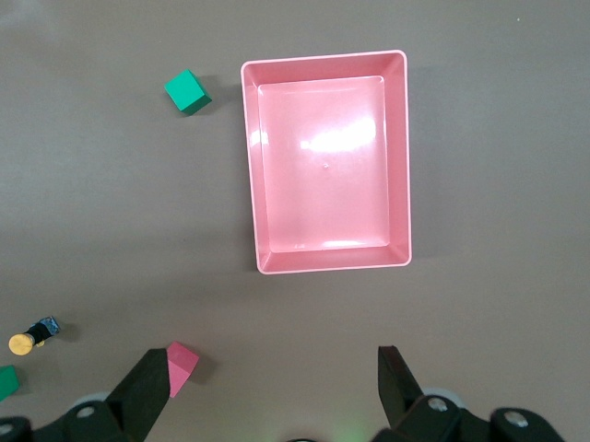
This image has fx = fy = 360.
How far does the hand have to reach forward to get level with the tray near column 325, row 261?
42.9 cm
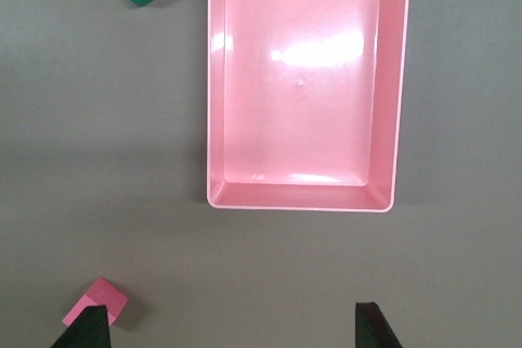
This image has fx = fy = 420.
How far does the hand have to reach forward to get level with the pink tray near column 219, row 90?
43.5 cm
